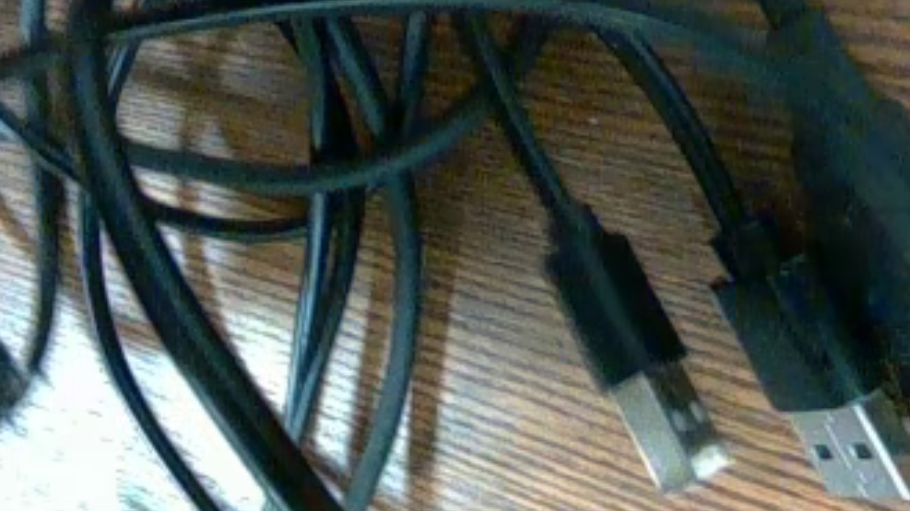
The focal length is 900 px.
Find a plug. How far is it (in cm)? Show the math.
Location: (632, 349)
Endpoints: (564, 222), (701, 478)
Apparent size = sqrt((701 - 564)**2 + (478 - 222)**2) = 290 px
Physical size ~ 3.4 cm
Distance from the camera = focal length * physical size / apparent size = 900 * 3.4 / 290 = 10.6 cm
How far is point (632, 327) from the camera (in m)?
0.104
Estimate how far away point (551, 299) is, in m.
0.124
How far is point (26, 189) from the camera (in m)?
0.174
